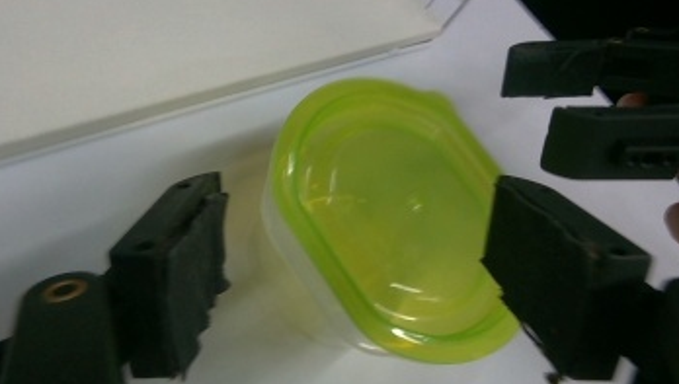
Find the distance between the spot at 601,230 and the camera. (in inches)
3.0

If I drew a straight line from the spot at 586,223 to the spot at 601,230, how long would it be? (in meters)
0.003

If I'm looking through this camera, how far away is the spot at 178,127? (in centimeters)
18.2

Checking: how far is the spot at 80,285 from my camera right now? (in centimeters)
6.6

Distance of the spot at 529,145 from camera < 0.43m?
yep

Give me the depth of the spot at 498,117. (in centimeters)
32.0

